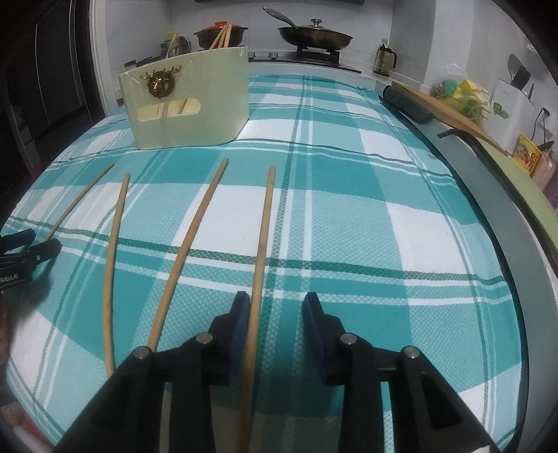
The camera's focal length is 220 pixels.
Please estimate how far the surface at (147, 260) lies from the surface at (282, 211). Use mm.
112 millimetres
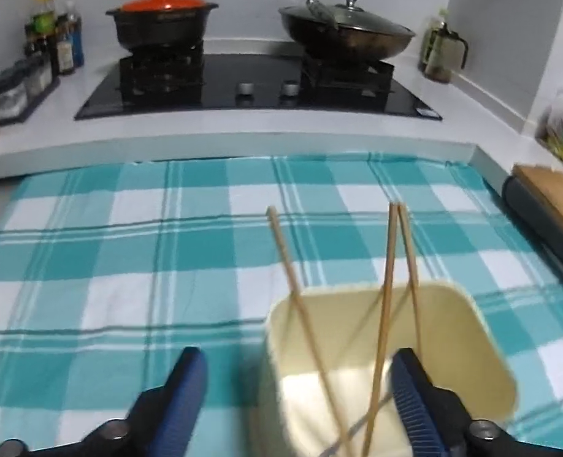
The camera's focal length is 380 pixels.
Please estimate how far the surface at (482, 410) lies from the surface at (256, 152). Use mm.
512 millimetres
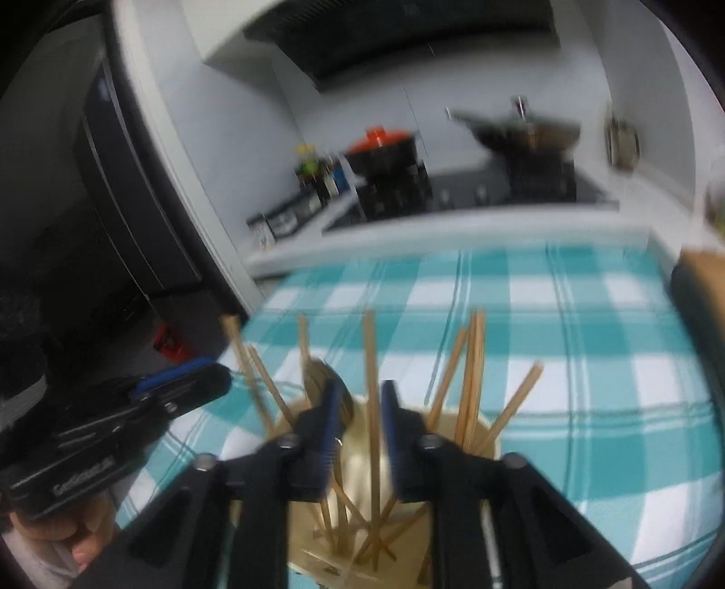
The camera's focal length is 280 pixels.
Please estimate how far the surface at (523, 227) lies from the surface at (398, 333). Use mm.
299 millimetres
